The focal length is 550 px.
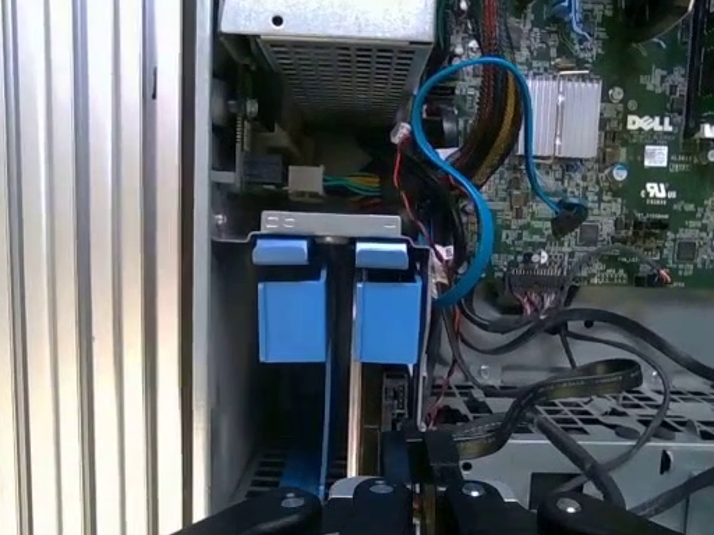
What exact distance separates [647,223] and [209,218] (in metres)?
0.250

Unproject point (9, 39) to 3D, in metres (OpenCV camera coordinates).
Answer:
(-0.200, -0.131, 0.323)

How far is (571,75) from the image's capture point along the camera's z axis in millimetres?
300

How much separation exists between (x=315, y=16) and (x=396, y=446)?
12.4cm

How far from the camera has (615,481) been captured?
0.237 meters

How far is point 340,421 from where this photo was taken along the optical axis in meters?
0.213

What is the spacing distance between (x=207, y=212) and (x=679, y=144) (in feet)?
0.888

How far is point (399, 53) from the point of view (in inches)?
6.75

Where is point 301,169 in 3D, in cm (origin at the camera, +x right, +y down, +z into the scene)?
(-2.2, -3.9, 22.1)

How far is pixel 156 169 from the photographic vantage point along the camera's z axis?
1.081ft

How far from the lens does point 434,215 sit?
256 mm

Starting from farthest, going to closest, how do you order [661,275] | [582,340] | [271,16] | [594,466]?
[582,340] → [661,275] → [594,466] → [271,16]

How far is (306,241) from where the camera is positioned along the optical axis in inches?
6.87

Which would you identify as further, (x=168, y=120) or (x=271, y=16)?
(x=168, y=120)

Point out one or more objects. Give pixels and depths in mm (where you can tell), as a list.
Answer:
- board [677,124]: 303 mm
- flat black cable [526,407]
- disk [384,307]: 175 mm

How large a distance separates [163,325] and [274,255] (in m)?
0.193

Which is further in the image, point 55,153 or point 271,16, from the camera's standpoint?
point 55,153

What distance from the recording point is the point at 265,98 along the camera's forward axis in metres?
0.199
